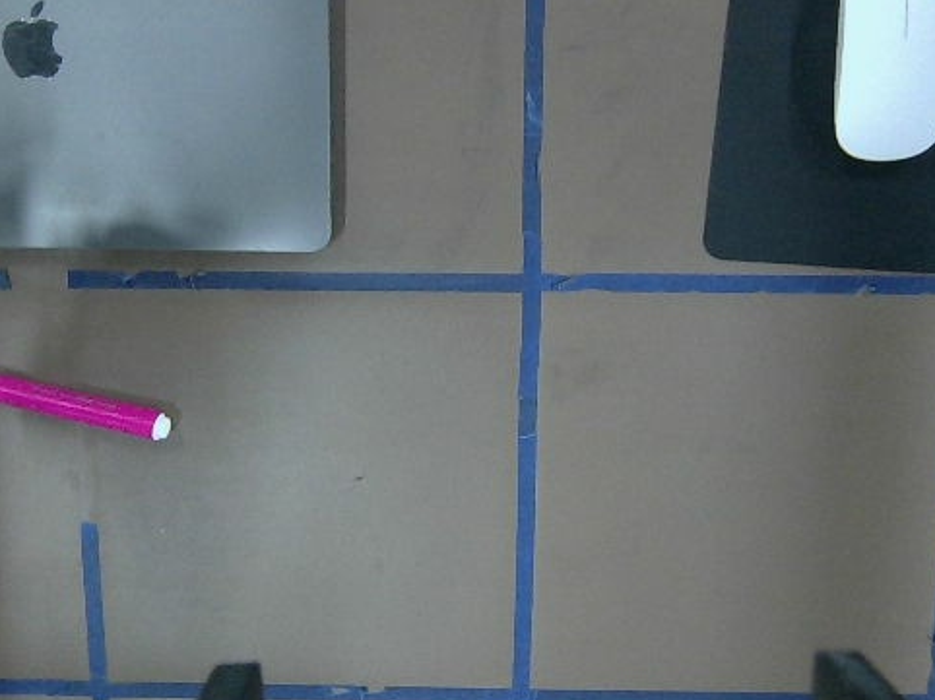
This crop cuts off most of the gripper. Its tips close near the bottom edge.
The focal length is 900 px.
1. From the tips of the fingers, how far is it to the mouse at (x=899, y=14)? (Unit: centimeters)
Roughly 40.5 centimeters.
